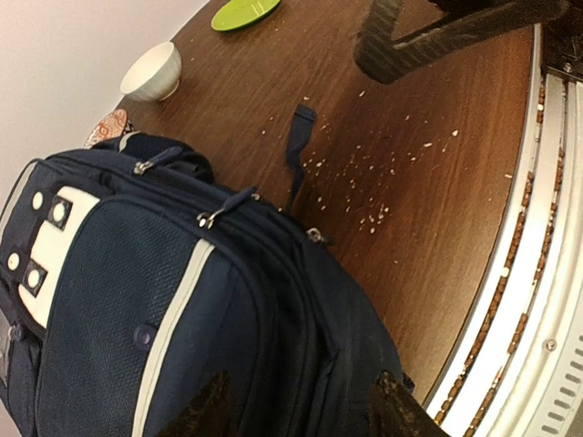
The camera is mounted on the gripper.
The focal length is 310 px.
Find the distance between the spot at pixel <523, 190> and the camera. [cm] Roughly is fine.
~23cm.
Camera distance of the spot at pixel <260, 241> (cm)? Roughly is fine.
~17cm.
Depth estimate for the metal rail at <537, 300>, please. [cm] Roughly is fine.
~19cm.
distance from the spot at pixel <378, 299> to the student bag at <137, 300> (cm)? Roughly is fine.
~18cm.
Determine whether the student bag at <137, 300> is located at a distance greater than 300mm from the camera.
No.
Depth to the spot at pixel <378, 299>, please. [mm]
~245mm.
